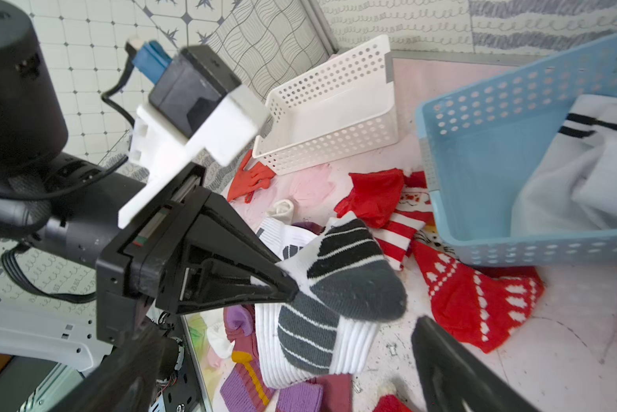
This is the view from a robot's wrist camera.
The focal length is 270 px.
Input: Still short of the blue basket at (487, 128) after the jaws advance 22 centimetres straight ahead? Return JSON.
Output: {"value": true}
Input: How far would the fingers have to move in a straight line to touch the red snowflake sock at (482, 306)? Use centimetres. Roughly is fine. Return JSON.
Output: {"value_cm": 29}
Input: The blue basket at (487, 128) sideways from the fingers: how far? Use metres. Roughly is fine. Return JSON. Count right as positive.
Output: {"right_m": 0.30}
